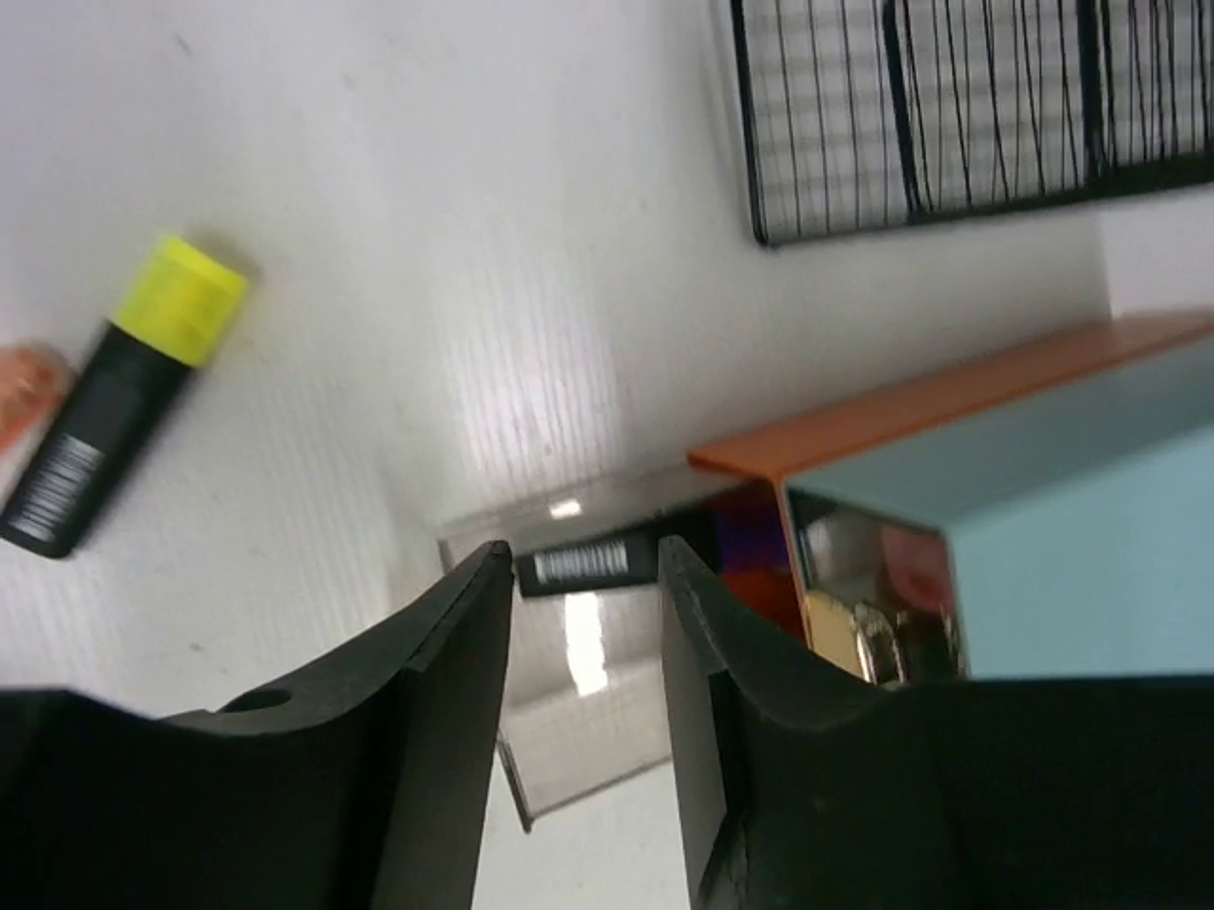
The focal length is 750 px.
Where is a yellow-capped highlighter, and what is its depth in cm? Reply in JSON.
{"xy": [175, 313], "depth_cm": 22.4}
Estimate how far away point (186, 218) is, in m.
0.236
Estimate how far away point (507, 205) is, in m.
0.264
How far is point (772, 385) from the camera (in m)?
0.302
